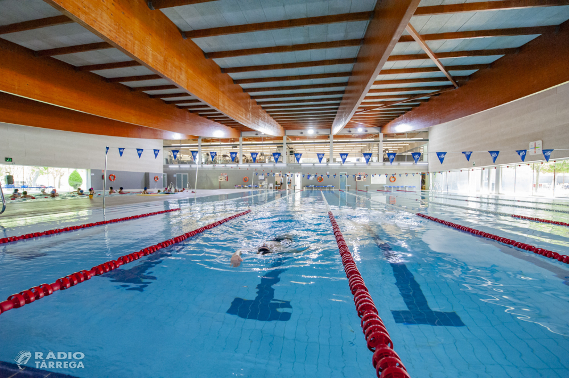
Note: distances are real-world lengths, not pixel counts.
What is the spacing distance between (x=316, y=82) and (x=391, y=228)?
477cm

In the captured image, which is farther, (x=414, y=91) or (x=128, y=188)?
(x=128, y=188)

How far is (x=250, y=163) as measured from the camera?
874 inches

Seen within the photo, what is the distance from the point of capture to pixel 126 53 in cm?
374

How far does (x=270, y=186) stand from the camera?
22.4 meters

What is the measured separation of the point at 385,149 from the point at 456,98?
1838 centimetres

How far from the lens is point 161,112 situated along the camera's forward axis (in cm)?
812

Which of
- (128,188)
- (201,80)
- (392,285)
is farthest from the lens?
(128,188)

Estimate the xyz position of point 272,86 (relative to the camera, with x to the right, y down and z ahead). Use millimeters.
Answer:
(-342, -3007, 7730)

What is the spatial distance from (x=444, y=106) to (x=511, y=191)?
11.1 metres

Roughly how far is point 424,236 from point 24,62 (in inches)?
316

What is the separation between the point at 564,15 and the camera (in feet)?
13.5

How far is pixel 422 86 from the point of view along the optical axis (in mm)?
7465

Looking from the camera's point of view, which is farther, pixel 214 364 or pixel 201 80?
pixel 201 80

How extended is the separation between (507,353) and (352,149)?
25.4 metres

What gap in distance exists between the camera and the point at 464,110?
6.82m

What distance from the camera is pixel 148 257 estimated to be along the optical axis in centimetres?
324

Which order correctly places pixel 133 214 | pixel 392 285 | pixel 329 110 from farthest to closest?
pixel 329 110, pixel 133 214, pixel 392 285

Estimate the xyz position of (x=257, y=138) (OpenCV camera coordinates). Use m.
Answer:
(-2.17, -4.02, 21.16)

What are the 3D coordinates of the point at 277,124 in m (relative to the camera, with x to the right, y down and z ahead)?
(-0.32, -3.20, 12.98)

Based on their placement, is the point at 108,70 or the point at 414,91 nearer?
the point at 108,70

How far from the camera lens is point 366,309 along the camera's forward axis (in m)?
1.85

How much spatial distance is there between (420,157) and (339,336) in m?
22.9
